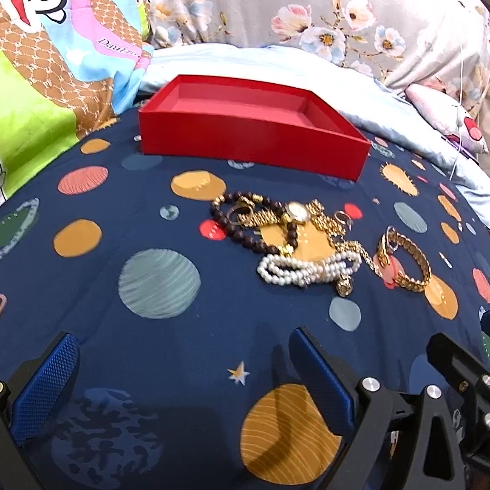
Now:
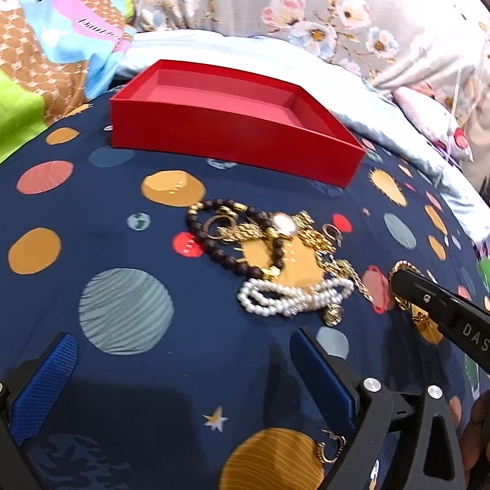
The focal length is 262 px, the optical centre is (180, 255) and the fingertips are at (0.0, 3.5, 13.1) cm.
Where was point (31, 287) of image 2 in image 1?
[74, 266]
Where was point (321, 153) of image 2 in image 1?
[331, 150]
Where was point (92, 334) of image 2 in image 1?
[129, 301]
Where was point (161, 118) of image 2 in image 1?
[185, 126]
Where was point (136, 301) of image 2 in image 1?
[168, 275]
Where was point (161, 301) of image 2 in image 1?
[190, 275]
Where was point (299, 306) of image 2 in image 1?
[312, 277]
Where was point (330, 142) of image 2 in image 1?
[337, 138]
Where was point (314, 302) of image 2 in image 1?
[325, 273]
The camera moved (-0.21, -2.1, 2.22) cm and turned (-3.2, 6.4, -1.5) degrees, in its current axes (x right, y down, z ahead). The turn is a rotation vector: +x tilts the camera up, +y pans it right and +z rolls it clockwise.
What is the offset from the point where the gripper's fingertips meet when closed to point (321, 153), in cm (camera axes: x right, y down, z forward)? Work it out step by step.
Match in image 1: (331, 150)
Lens distortion: too large to triangulate
Depth by eye ≈ 20.0 cm
Right of the camera ≈ 12.8 cm
Down from the camera ≈ -9.2 cm
From the fingertips = (right, down, depth) − fingertips = (12.8, -9.2, 20.0) − (0.0, 3.5, 13.1) = (12.8, -12.7, 6.9) cm
Between the fingers? no
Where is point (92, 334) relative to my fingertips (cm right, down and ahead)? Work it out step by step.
Match in image 1: (129, 301)
Lens distortion: too large to triangulate
Depth by eye ≈ 11.6 cm
Right of the camera ≈ -4.3 cm
Down from the camera ≈ 3.8 cm
From the fingertips = (right, down, depth) − fingertips = (-4.3, 3.8, 11.6) − (0.0, 3.5, 13.1) = (-4.3, 0.3, -1.5) cm
Between the fingers? maybe
